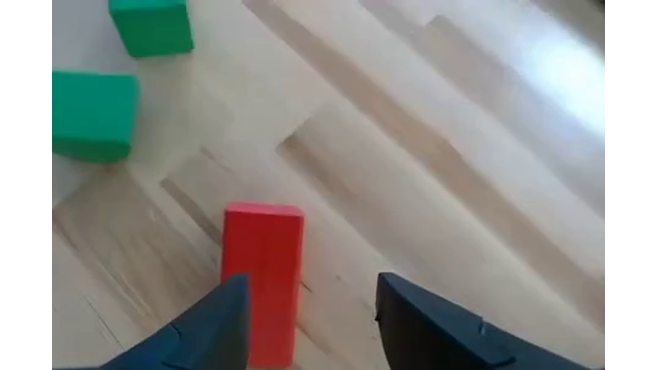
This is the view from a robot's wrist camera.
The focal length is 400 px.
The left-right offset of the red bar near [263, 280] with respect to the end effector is 0.017 m to the left.
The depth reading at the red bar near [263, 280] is 0.135 m.
